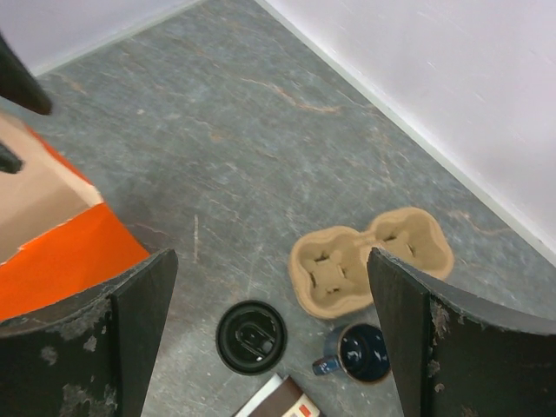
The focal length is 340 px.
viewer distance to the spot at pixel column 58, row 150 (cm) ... 49.5
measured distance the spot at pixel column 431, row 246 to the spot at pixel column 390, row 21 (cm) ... 34.9
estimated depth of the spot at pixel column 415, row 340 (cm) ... 10.1
